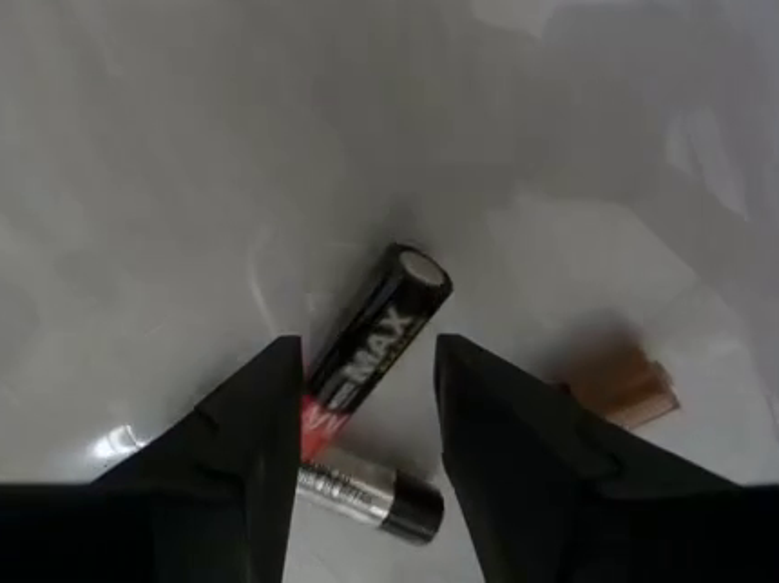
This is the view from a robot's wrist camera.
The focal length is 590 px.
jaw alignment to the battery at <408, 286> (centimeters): right by 0.8, up by 1.3
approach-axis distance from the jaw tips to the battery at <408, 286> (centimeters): 0.7
